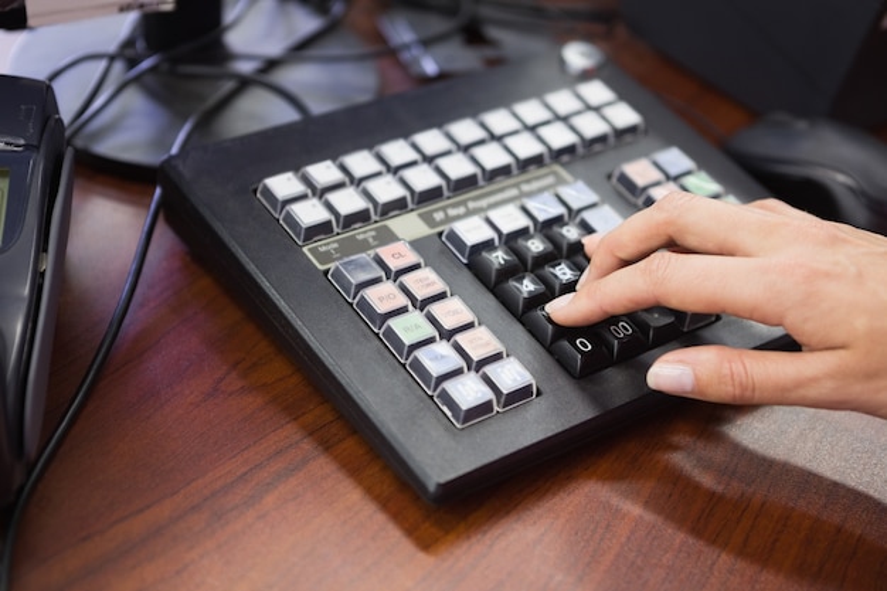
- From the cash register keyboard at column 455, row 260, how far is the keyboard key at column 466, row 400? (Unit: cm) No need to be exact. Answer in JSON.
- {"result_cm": 7}
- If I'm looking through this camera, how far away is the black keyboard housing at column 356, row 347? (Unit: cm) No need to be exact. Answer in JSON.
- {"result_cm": 53}
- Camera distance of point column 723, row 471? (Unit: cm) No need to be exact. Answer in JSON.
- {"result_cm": 53}
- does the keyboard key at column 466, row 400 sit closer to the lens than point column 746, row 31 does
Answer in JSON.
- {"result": true}
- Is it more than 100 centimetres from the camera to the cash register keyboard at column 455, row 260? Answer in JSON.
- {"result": false}
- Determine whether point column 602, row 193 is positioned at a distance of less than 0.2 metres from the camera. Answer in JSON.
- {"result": false}
